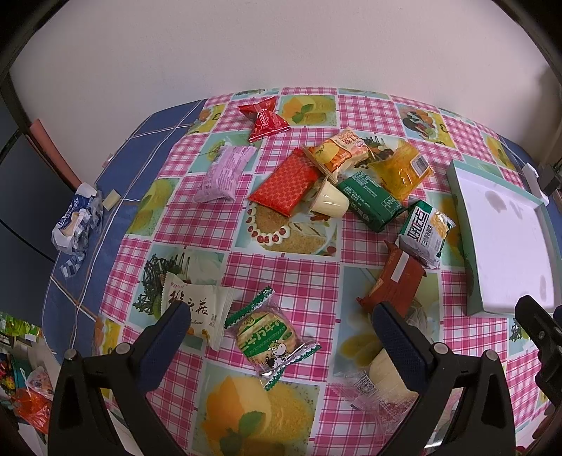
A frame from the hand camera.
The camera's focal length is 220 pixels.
**Question:** I need to know: is the surface at (307, 163) over 51cm from the camera? Yes or no?
**Answer:** No.

**Question:** Not the pixel distance, the real one: how far is the surface at (359, 142) from the surface at (307, 163), in cm?
**Answer:** Looks like 8.0cm.

**Question:** From the camera, how far is the surface at (461, 237), in cm?
**Answer:** Roughly 21.1cm.

**Question:** Based on this photo, what's the distance between the surface at (461, 237) and the surface at (290, 75), in cm?
**Answer:** Estimated: 47.3cm.

**Question:** Depth difference? the surface at (290, 75) vs. the surface at (359, 142). I need it in cm.
**Answer:** The gap is 13.5cm.

**Question:** Is the surface at (362, 280) less than 30cm out from the lens? Yes or no?
**Answer:** Yes.

